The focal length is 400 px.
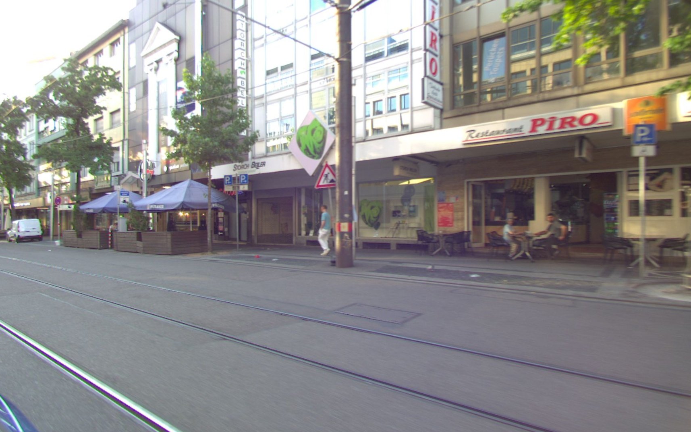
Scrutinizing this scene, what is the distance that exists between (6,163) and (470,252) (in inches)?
1553

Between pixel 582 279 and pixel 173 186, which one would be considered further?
pixel 173 186

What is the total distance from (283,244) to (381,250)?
827cm

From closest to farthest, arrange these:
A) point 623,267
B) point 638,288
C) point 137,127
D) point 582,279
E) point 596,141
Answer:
point 638,288, point 582,279, point 623,267, point 596,141, point 137,127

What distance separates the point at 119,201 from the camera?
2136 centimetres

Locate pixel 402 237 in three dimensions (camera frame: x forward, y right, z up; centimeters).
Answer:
(1700, 238, -87)

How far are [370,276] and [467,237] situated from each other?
5.06 metres

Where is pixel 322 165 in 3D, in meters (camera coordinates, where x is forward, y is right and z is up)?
(14.90, -0.87, 1.81)

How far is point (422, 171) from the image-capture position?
50.8 ft

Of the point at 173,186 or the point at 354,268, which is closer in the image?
the point at 354,268

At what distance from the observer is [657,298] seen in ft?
23.1

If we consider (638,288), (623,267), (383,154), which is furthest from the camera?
(383,154)

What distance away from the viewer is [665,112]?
880cm

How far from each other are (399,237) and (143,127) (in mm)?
22327

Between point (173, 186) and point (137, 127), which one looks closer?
point (173, 186)

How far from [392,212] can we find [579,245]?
22.8ft

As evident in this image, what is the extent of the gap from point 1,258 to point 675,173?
25.6 m

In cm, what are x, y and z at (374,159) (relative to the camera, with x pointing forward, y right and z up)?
(1358, 97, 185)

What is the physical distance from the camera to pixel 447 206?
14661 mm

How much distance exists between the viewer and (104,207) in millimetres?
21820

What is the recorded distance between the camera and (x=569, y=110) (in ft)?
32.6

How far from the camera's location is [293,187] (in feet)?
64.6

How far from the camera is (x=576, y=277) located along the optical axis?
9004mm
